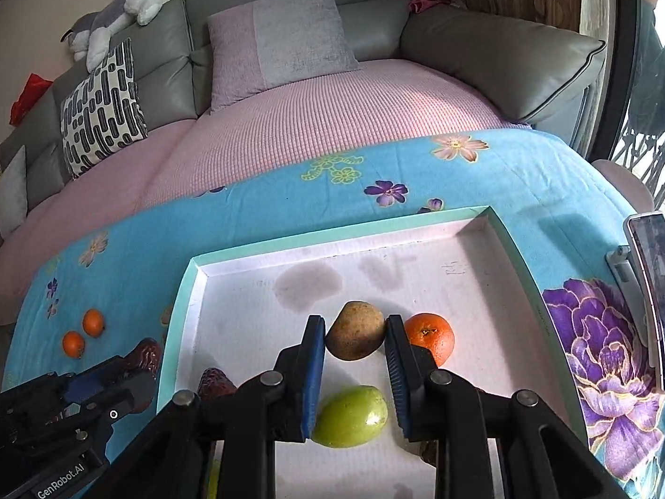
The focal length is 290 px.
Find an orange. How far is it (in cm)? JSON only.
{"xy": [427, 330], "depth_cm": 17.5}
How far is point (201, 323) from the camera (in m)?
0.241
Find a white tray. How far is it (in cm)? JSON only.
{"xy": [244, 305], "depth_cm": 24.7}
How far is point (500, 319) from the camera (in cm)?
20.2
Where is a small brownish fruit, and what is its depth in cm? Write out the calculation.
Pixel: (356, 332)
Edges: (341, 359), (373, 306)
Apparent size = √((373 - 341)² + (359 - 306)²) = 62 px
Physical size ≈ 2.5 cm
Distance = focal length × physical size / apparent size = 290 × 2.5 / 62 = 11.7 cm
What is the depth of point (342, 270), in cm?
25.7
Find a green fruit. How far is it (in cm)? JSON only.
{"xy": [353, 415], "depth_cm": 14.6}
